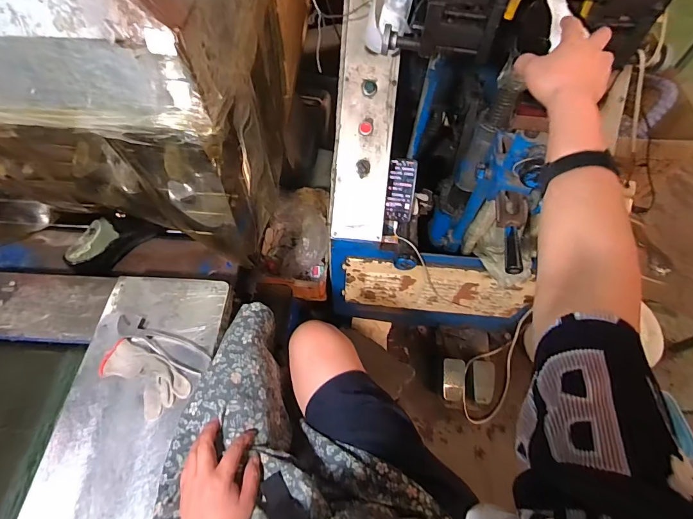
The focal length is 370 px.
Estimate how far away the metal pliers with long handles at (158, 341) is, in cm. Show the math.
Edges: (119, 316), (208, 367)
Actual span parallel to the image plane ≈ 18.3 cm
Apparent span = √((208 − 119)² + (367 − 316)²) = 103 px
Distance = focal length × actual span ÷ apparent span = 370 × 18.3 ÷ 103 = 65.7 cm
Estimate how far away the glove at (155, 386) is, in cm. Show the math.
Edges: (111, 347), (173, 405)
Actual span parallel to the image plane ≈ 14.4 cm
Apparent span = √((173 − 111)² + (405 − 347)²) = 85 px
Distance = focal length × actual span ÷ apparent span = 370 × 14.4 ÷ 85 = 62.7 cm
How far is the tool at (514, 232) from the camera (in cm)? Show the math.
Edges: (512, 191), (515, 274)
Actual span parallel to the image plane ≈ 13.8 cm
Apparent span = √((515 − 512)² + (274 − 191)²) = 83 px
Distance = focal length × actual span ÷ apparent span = 370 × 13.8 ÷ 83 = 61.5 cm
